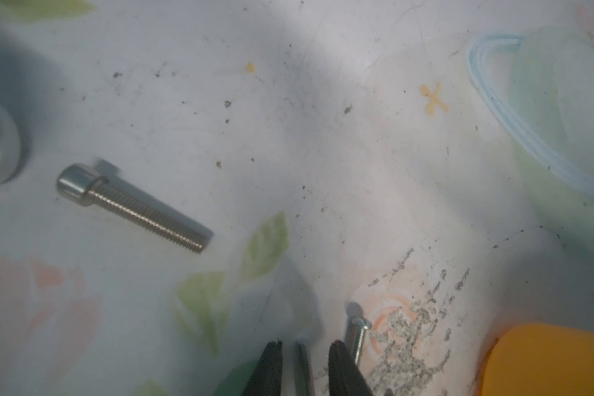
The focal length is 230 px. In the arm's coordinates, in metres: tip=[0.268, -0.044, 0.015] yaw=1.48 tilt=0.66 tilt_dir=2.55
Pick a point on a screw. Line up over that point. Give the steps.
Screw: at (83, 186)
Where the gripper would land: (299, 338)
Error right in the image ≈ -0.078 m
Error up in the image ≈ 0.057 m
Image right, in the arm's axes = (cos(yaw), sin(yaw)) = (cos(1.48), sin(1.48)) = (0.091, 0.996)
Image up, in the arm's axes = (-sin(yaw), cos(yaw)) = (-0.996, 0.091)
Move = error right * image right + error up * image up = -0.078 * (0.091, 0.996) + 0.057 * (-0.996, 0.091) = (-0.064, -0.073) m
New position = tip + move = (0.268, -0.044) + (-0.064, -0.073) = (0.204, -0.117) m
Distance to move = sqrt((-0.064)^2 + (-0.073)^2) = 0.097 m
Lined up to begin with (within 0.02 m)? 0.097 >= 0.02, so no
